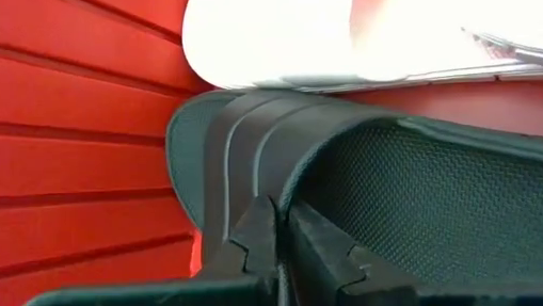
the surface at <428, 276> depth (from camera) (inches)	5.3
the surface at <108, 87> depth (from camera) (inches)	7.0
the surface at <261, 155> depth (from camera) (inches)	4.9
